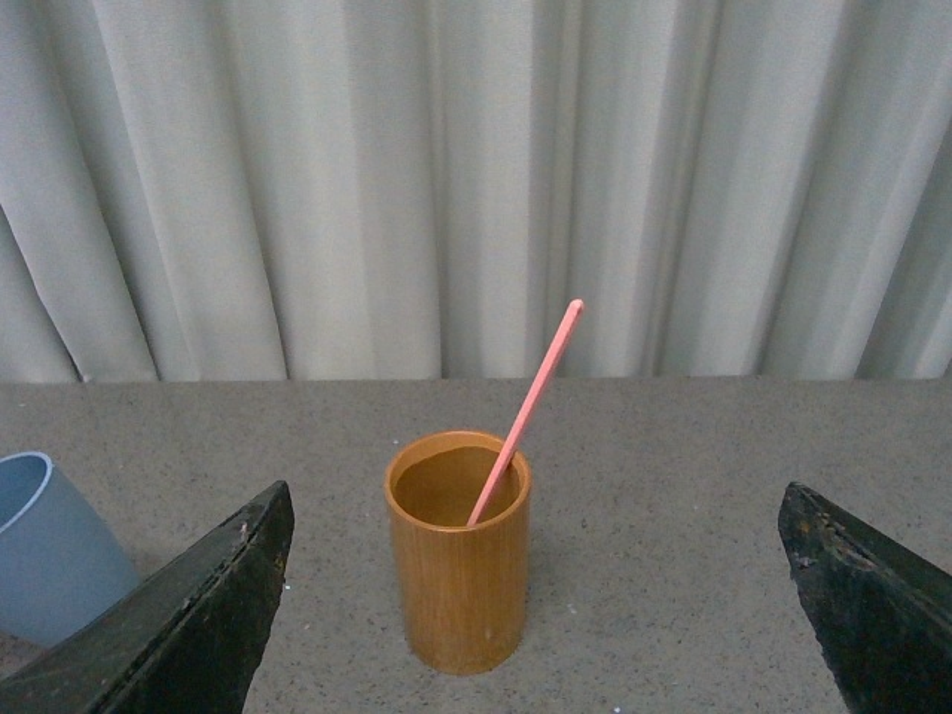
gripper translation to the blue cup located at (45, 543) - 245 millimetres to the left, 176 millimetres down, 152 millimetres forward.
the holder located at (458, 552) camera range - 305 millimetres.
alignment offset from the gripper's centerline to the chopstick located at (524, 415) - 18 millimetres to the right, 120 millimetres down.
